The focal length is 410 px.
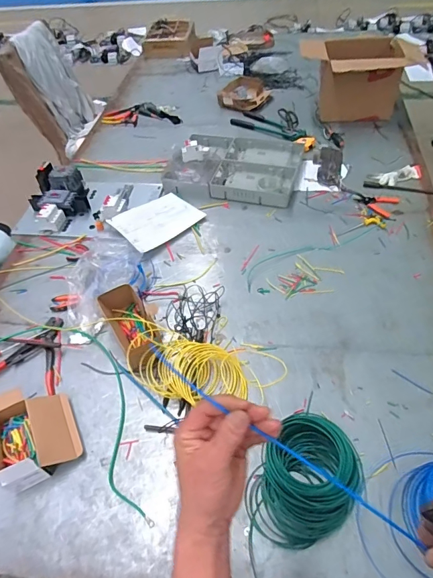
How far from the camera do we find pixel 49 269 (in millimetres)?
1351

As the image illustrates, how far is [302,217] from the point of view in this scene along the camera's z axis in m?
1.43

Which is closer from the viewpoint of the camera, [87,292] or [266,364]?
[266,364]

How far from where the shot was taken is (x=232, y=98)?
1.92m

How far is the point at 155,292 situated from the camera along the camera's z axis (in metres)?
1.25

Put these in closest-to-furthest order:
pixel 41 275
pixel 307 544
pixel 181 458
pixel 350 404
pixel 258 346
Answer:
1. pixel 181 458
2. pixel 307 544
3. pixel 350 404
4. pixel 258 346
5. pixel 41 275

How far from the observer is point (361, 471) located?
87.9 centimetres

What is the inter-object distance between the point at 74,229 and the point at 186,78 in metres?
1.19

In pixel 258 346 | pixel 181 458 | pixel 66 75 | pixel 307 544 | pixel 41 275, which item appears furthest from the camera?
pixel 66 75

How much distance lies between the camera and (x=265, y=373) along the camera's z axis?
42.18 inches

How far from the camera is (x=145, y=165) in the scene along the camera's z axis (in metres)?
1.72

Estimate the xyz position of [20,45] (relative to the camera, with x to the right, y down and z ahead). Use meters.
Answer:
(-0.909, -1.127, 1.888)

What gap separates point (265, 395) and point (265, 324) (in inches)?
9.02

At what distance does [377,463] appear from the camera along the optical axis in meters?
0.91

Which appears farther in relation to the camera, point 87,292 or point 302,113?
point 302,113

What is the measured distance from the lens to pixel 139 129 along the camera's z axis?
188.2 cm

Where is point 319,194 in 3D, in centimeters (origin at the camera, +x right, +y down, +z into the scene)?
(37.7, -34.7, 149.2)

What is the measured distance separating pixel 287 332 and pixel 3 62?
172.9cm

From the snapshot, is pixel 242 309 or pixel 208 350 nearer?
pixel 208 350

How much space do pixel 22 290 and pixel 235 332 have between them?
2.271 ft

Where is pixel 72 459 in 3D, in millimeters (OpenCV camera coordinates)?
(-331, 391, 933)

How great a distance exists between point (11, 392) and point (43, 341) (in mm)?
185

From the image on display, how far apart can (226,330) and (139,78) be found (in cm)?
164.2
